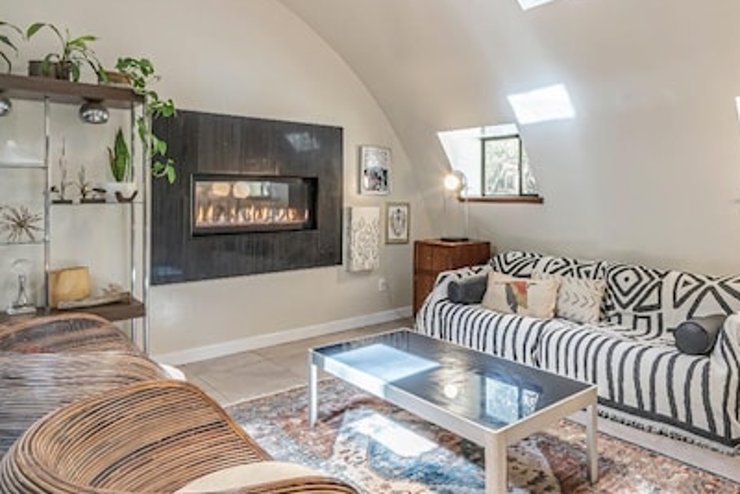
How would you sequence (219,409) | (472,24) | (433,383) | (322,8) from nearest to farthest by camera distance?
(219,409), (433,383), (472,24), (322,8)

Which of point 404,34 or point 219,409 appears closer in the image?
point 219,409

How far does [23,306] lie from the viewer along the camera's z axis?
3693 millimetres

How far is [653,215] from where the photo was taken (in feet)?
12.3

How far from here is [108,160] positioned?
3.96m

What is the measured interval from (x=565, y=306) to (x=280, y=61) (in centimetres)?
305

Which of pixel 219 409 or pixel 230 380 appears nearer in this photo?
pixel 219 409

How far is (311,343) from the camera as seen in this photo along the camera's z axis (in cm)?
482

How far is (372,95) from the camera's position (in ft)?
16.9

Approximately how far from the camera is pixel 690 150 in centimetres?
332

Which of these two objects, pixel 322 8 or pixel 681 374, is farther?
pixel 322 8

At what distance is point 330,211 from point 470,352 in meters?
2.35

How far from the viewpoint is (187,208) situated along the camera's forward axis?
429 cm

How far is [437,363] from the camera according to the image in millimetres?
2910

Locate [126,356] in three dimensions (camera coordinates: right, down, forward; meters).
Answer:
(-0.90, 0.40, 2.29)

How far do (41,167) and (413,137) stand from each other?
9.79 feet

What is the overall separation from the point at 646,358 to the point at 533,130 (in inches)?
80.5

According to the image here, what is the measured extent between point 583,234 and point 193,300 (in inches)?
124

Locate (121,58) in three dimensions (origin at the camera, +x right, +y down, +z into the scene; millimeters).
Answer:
(-1680, -1318, 3923)

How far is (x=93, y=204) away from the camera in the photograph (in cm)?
392

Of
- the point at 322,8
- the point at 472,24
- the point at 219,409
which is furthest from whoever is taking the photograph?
the point at 322,8

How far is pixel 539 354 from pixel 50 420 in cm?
271

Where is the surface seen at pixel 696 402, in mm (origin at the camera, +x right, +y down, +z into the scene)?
(1654, 787, 2593)
